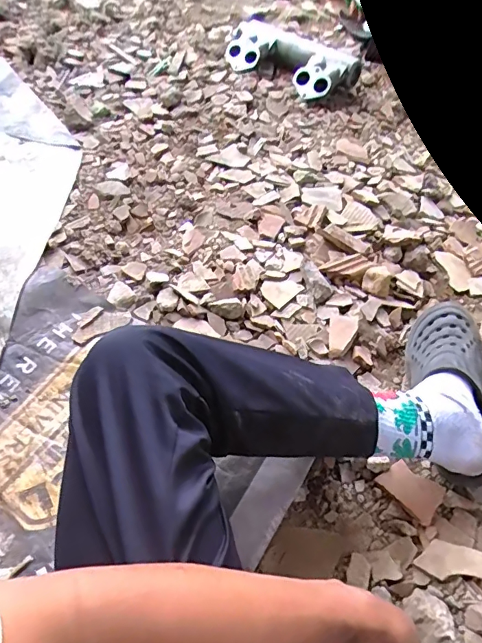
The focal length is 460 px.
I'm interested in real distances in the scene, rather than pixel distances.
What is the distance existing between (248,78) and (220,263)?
59.2 cm

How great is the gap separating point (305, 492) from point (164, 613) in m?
0.378

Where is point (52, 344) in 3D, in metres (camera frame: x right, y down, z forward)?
(-0.289, 0.035, 0.705)

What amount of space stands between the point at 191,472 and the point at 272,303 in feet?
1.353

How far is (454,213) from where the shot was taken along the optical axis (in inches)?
38.19

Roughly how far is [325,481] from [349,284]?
0.352 metres

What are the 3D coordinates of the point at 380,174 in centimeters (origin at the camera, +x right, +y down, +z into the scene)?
(30.2, -31.8, 99.4)

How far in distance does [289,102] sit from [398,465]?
2.879ft

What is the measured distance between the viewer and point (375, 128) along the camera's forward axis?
109.8cm

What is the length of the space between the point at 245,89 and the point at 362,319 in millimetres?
688

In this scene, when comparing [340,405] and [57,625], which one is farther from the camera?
[340,405]

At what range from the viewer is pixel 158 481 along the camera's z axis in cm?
39.4

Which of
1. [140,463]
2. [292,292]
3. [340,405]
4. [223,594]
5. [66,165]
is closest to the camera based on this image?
[223,594]

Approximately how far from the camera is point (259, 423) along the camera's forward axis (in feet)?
1.665

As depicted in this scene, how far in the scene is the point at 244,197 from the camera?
3.088 ft

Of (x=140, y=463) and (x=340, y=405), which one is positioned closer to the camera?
(x=140, y=463)

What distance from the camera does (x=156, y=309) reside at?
29.65 inches

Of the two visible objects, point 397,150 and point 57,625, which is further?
point 397,150

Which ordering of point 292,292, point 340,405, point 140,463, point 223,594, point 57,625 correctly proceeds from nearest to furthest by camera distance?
point 57,625 < point 223,594 < point 140,463 < point 340,405 < point 292,292

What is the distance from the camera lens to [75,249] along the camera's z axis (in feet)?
2.683

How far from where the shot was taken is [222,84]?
3.745 ft

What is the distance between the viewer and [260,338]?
74.2 cm

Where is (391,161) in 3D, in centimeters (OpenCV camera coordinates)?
(33.5, -35.7, 102.8)
